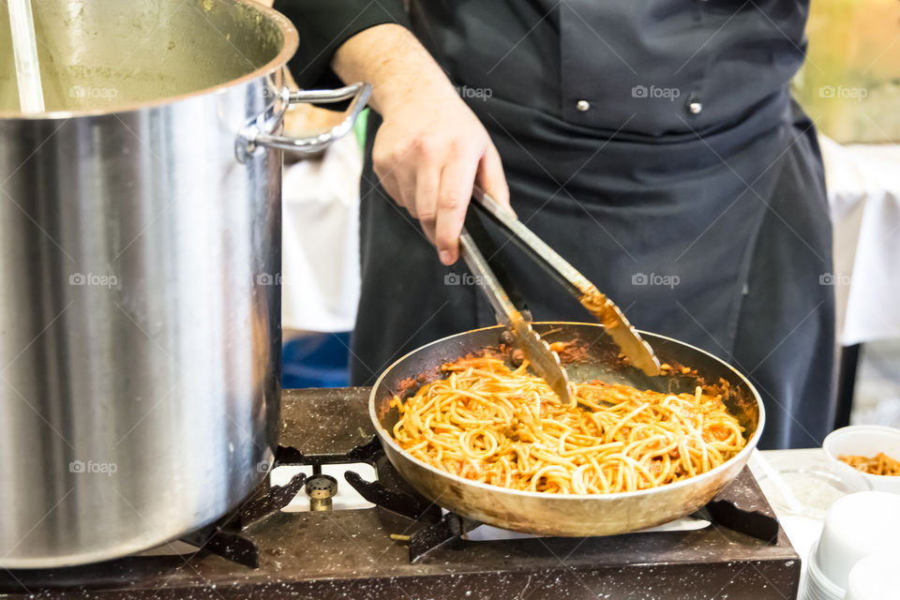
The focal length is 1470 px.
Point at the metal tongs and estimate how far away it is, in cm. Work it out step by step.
Location: (561, 276)
Edges: (467, 221), (658, 373)
Size in pixels = √((658 - 467)² + (373 - 221)²) = 244 px
Actual size ≈ 20.0 cm
Distance = focal length · actual size / size in pixels = 1470 · 20.0 / 244 = 120.5 cm
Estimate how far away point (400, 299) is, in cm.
160.4
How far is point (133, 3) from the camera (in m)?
1.159
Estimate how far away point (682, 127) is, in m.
1.489
